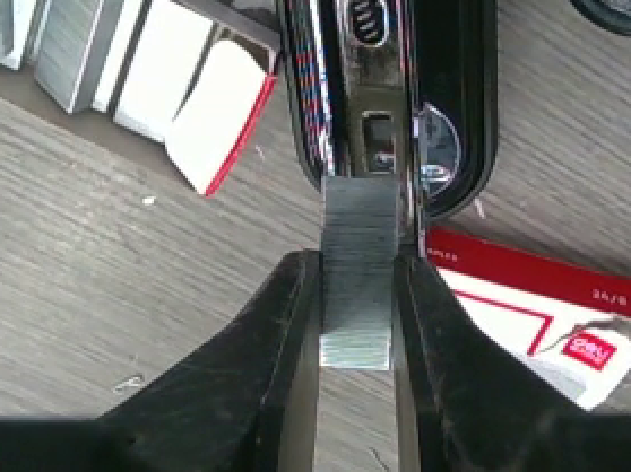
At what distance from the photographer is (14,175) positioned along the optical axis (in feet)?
0.71

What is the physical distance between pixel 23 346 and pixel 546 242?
152 mm

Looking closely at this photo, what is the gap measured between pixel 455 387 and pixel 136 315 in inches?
6.53

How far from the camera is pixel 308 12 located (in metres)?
0.14

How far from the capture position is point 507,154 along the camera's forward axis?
0.19 m

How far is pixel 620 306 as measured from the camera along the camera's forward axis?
0.19m

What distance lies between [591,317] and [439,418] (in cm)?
12.4

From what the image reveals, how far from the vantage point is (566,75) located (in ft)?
0.56

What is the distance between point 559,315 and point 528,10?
0.07 m

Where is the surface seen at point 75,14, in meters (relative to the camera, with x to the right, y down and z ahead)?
(-0.045, -0.042, 0.169)

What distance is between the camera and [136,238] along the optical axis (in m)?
0.22

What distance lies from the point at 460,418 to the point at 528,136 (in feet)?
0.37

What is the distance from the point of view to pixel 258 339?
0.10 m

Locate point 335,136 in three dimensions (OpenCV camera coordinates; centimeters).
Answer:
(0.4, -1.7, 15.1)

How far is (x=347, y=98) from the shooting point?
146mm

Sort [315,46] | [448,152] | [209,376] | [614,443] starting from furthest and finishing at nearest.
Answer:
[448,152], [315,46], [209,376], [614,443]

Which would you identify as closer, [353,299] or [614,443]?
[614,443]

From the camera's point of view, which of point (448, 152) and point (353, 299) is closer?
point (353, 299)

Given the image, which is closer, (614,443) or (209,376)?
(614,443)

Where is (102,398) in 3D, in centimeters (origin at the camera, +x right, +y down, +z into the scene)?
(-6.2, 4.8, 27.2)

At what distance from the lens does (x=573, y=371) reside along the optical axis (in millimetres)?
204

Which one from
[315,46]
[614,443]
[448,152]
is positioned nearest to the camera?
[614,443]
